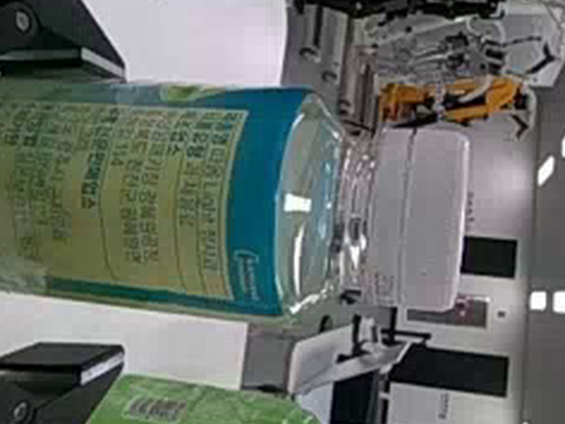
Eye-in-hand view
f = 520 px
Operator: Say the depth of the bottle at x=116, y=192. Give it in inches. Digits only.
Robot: 4.3
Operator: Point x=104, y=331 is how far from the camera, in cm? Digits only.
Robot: 30.3
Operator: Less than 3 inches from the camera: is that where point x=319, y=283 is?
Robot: Nope
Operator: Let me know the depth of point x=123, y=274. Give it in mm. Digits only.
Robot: 113
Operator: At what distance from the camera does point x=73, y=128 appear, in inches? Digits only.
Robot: 4.5
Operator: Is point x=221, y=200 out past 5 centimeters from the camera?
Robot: Yep
